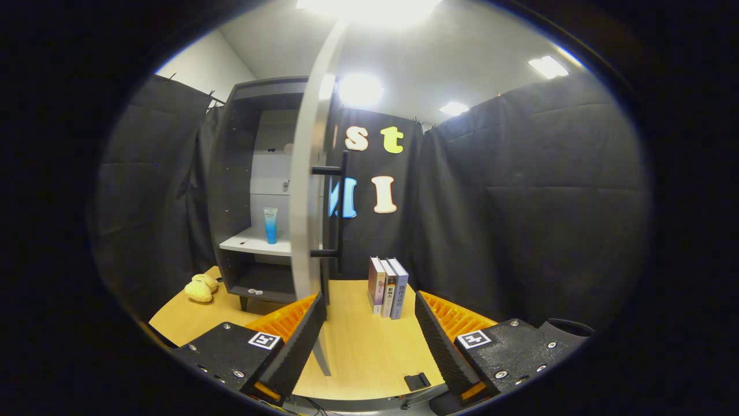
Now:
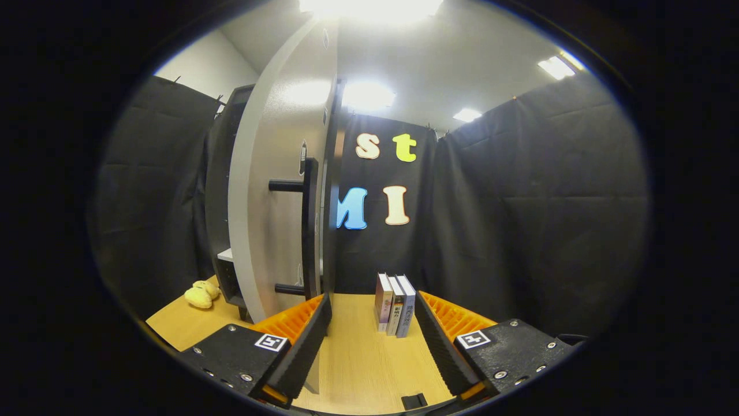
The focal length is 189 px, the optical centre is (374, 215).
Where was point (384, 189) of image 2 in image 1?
[372, 179]
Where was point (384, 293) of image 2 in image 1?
[378, 275]
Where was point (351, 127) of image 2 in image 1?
[341, 120]
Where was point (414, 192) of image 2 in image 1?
[401, 182]
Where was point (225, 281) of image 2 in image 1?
[226, 270]
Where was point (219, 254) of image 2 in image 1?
[221, 244]
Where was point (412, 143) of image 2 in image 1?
[399, 135]
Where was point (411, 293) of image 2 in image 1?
[402, 274]
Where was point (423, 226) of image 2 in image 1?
[410, 214]
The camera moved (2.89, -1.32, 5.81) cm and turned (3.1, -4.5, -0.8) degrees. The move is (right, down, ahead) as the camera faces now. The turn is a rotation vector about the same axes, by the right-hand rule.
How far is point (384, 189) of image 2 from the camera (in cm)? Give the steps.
Match in image 1: (372, 179)
Lens distortion: small
Corrected for the turn = (372, 179) rotated by (-3.1, 4.5, 0.8) degrees = (387, 190)
Disparity in x = 387 - 384 = 3 px, too small to triangulate
Estimated depth: about 127.2 cm
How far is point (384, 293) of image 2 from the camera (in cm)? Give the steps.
Match in image 1: (378, 275)
Lens distortion: too large to triangulate
Estimated depth: about 56.6 cm
